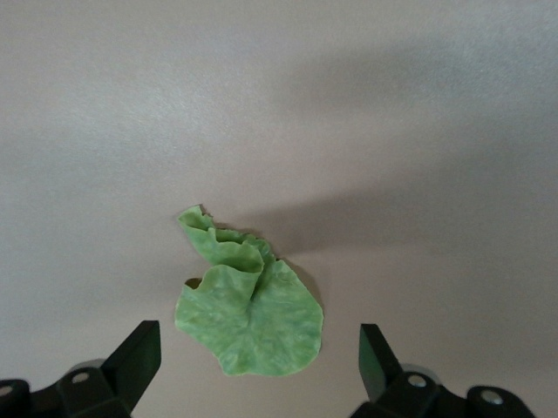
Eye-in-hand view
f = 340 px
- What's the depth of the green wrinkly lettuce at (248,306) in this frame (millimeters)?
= 249
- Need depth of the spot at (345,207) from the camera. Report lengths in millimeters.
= 230
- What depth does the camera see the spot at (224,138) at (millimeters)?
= 219
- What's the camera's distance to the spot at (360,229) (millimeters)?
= 234
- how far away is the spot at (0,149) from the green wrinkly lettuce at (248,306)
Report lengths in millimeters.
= 201
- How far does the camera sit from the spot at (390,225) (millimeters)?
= 232
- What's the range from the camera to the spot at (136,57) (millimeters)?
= 205
